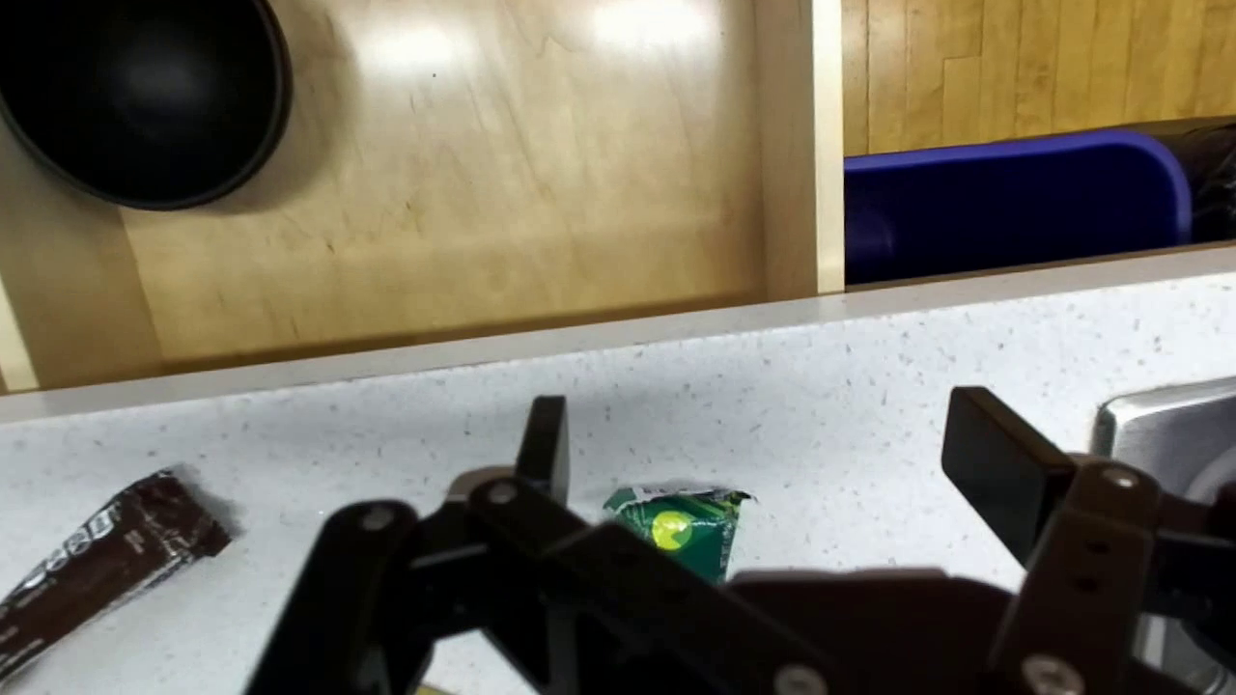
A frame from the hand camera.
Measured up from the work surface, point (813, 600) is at 16 centimetres.
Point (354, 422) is 0 centimetres above the work surface.
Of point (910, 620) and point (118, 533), point (118, 533) is lower.
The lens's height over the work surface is 24 centimetres.
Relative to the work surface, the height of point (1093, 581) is 17 centimetres.
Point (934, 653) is 17 centimetres above the work surface.
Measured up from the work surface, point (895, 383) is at 0 centimetres.
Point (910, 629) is 17 centimetres above the work surface.
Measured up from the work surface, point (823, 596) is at 16 centimetres.
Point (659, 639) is 18 centimetres above the work surface.
